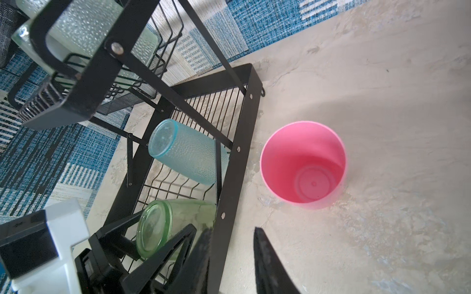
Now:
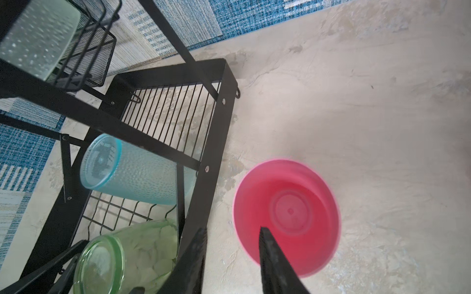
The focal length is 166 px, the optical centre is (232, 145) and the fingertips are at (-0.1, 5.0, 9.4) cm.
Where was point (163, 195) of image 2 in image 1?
[203, 171]
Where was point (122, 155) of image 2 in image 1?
[178, 132]
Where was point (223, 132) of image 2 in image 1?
[252, 123]
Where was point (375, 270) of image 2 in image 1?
[399, 231]
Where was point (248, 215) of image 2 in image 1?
[275, 177]
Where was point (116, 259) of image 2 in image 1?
[166, 217]
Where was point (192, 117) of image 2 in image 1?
[224, 117]
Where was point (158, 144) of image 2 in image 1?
[203, 120]
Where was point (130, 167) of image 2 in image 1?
[182, 142]
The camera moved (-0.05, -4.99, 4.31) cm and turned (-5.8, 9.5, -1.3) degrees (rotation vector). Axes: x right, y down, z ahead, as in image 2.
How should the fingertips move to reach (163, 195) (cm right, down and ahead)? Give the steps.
Match in image 1: (203, 171)
Lens distortion: small
Without the rotation = (203, 171) rotated by (5.8, -9.5, 1.3) degrees = (174, 154)
Parallax in y = 154 - 195 = -41 px
Pixels from centre = 154 - 145 = 9 px
Depth = (focal length * move down - pixels from centre * move ahead) / parallax = (166 * (-4.99) - 9 * 4.31) / (-41) = (-828.34 - 38.79) / (-41) = -867.13 / (-41) = 21.1 cm
Right of the camera ≈ -8.9 cm
Down from the camera ≈ 6.0 cm
Offset = (right, down, depth) - fingertips = (-8.9, 6.0, 21.1) - (-0.1, 5.0, 9.4) = (-8.8, 1.0, 11.7) cm
Between the fingers? no
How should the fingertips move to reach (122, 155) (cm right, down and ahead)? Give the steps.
Match in image 1: (178, 132)
Lens distortion: small
Without the rotation = (178, 132) rotated by (5.8, -9.5, 1.3) degrees = (145, 112)
Parallax in y = 112 - 155 = -43 px
Pixels from centre = 112 - 145 = -33 px
Depth = (focal length * move down - pixels from centre * move ahead) / parallax = (166 * (-4.99) - (-33) * 4.31) / (-43) = (-828.34 - (-142.23)) / (-43) = -686.11 / (-43) = 16.0 cm
Right of the camera = (x - centre x) * depth / focal length = (122 - 232) * 16.0 / 166 = -10.6 cm
Down from the camera = (y - centre y) * depth / focal length = (155 - 145) * 16.0 / 166 = 1.0 cm
Offset = (right, down, depth) - fingertips = (-10.6, 1.0, 16.0) - (-0.1, 5.0, 9.4) = (-10.5, -4.0, 6.6) cm
Between the fingers? no
